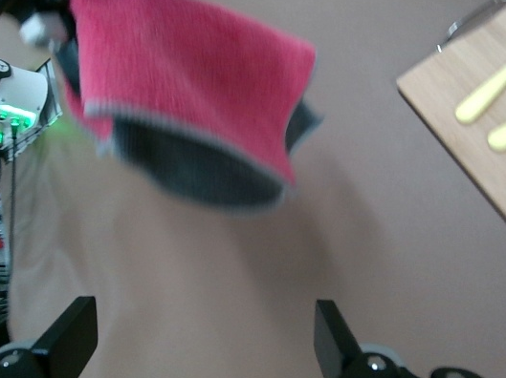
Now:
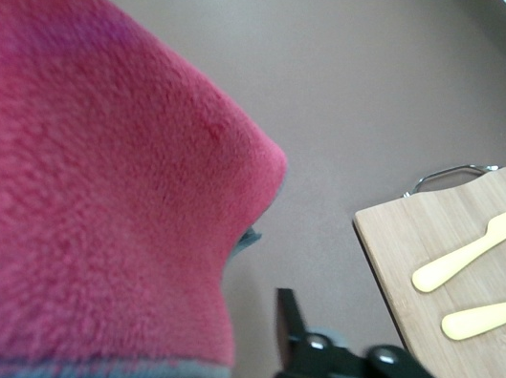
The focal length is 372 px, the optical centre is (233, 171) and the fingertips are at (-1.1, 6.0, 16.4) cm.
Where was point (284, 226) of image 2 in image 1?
[343, 114]
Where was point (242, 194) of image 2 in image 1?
[277, 75]
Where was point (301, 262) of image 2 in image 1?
[363, 136]
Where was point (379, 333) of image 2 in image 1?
[438, 168]
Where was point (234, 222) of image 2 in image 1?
[281, 99]
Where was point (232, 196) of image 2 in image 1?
[269, 78]
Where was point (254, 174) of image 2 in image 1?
[281, 59]
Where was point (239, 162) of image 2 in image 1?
[263, 53]
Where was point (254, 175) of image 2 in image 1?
[282, 59]
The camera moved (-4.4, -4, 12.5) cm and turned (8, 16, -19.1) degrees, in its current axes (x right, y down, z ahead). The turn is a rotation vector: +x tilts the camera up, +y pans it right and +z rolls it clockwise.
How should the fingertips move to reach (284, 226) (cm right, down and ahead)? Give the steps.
Match in image 1: (343, 114)
Lens distortion: small
Corrected for the turn = (343, 114) rotated by (-8, -16, 19.1) degrees = (241, 187)
Parallax in x = 241 - 284 = -43 px
Pixels from centre = 241 - 233 = 8 px
Depth = (focal length × move right - pixels from centre × move ahead) / parallax = (372 × (-4.4) - 8 × 12.5) / (-43) = (-1636.8 - 100) / (-43) = -1736.8 / (-43) = 40.4 cm
Right of the camera = (x - centre x) × depth / focal length = (284 - 233) × 40.4 / 372 = 5.5 cm
Down from the camera = (y - centre y) × depth / focal length = (226 - 171) × 40.4 / 372 = 6.0 cm
Offset = (right, down, depth) - fingertips = (5.5, 6.0, 40.4) - (-1.1, 6.0, 16.4) = (6.6, 0.0, 24.0) cm
Would closing now pinch that exact spot? no
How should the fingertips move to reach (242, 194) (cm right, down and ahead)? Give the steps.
Match in image 1: (277, 75)
Lens distortion: small
Corrected for the turn = (277, 75) rotated by (-8, -16, 19.1) degrees = (194, 130)
Parallax in y = 130 - 194 = -64 px
Pixels from centre = 130 - 171 = -41 px
Depth = (focal length × move down - pixels from centre × move ahead) / parallax = (372 × (-4) - (-41) × 12.5) / (-64) = (-1488 - (-512.5)) / (-64) = -975.5 / (-64) = 15.2 cm
Right of the camera = (x - centre x) × depth / focal length = (242 - 233) × 15.2 / 372 = 0.4 cm
Down from the camera = (y - centre y) × depth / focal length = (194 - 171) × 15.2 / 372 = 0.9 cm
Offset = (right, down, depth) - fingertips = (0.4, 0.9, 15.2) - (-1.1, 6.0, 16.4) = (1.5, -5.1, -1.2) cm
Would closing now pinch that exact spot? no
